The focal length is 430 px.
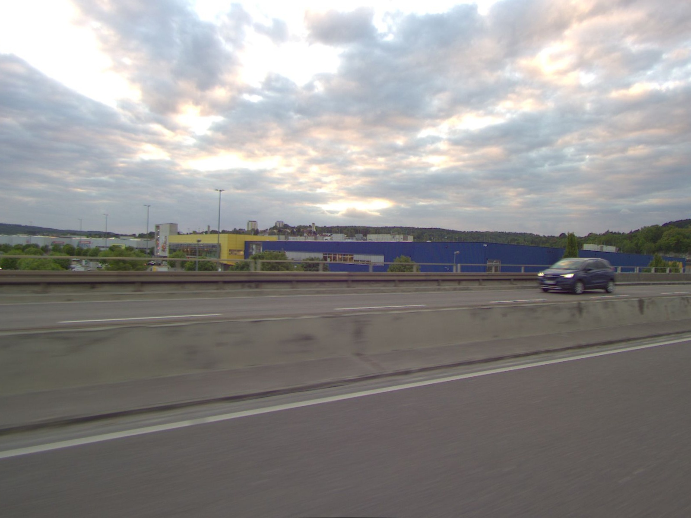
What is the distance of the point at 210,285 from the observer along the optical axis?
1427 centimetres

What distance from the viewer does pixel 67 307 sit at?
33.8 feet

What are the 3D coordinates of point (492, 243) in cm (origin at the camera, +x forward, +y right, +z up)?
(7414, 2565, 267)

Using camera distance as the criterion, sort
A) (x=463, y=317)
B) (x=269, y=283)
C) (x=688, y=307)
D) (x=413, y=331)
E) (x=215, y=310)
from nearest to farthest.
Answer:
(x=413, y=331)
(x=463, y=317)
(x=215, y=310)
(x=688, y=307)
(x=269, y=283)

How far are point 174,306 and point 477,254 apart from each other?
227ft

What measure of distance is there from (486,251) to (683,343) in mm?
67301

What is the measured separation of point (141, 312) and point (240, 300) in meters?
3.63

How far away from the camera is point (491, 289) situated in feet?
65.9

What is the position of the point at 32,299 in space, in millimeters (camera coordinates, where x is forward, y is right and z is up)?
(11322, -8282, -1031)

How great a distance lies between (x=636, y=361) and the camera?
6648mm

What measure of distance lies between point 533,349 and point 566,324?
2073mm

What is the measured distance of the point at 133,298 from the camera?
41.0ft

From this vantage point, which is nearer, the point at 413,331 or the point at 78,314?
the point at 413,331

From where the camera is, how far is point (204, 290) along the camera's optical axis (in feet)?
45.8

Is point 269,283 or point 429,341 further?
point 269,283

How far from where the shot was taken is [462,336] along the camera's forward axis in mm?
7123

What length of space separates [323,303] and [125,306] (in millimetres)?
5171

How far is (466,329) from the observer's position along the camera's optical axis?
23.7ft

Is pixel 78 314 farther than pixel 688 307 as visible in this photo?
No

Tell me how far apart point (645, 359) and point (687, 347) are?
1.86 metres

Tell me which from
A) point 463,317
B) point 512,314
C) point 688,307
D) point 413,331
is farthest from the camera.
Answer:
point 688,307

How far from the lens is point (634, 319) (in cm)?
1002

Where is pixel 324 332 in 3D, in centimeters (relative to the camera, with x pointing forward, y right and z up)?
(586, -29, -97)
